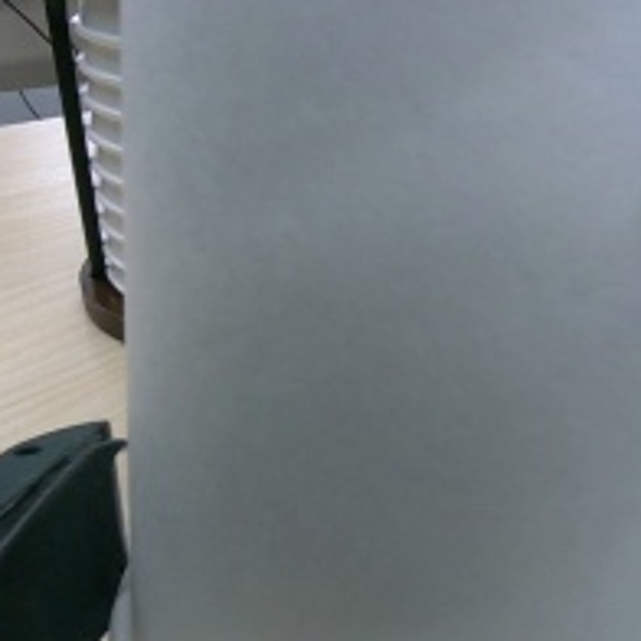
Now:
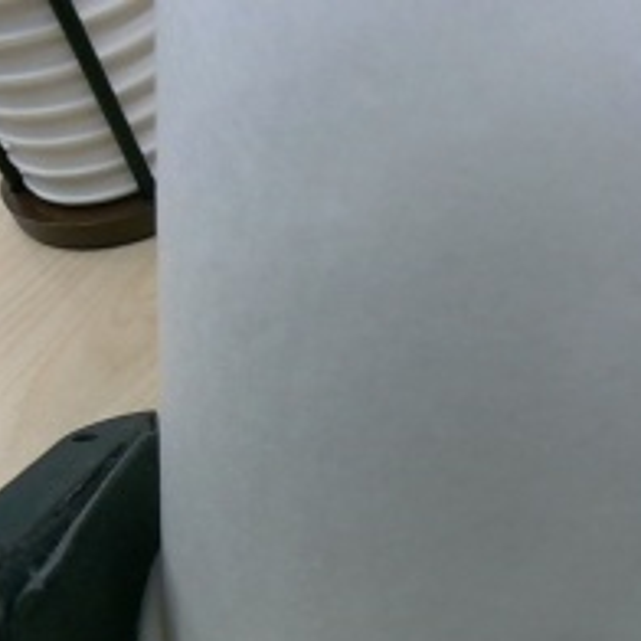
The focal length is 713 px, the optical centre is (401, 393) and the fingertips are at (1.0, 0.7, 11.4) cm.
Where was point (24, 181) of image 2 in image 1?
[107, 271]
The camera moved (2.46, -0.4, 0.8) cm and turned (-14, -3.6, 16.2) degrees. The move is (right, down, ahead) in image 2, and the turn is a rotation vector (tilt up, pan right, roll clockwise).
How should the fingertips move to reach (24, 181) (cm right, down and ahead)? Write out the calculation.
Same point in image 1: (107, 271)
Lens distortion: small
Corrected for the turn = (107, 271) rotated by (14, 3.6, -16.2) degrees = (94, 175)
Disparity in x = 94 - 24 = 70 px
Pixels from centre = 94 - 401 = -307 px
Depth = (focal length · move right - pixels from centre · move ahead) / disparity = (713 · 2.46 - (-307) · 0.8) / 70 = (1753.98 - (-245.6)) / 70 = 1999.58 / 70 = 28.6 cm
Right of the camera ≈ -15.3 cm
Down from the camera ≈ -8.6 cm
From the fingertips = (right, down, depth) - fingertips = (-15.3, -8.6, 28.6) - (1.0, 0.7, 11.4) = (-16.3, -9.3, 17.2) cm
Is that point where the fingertips would close? no
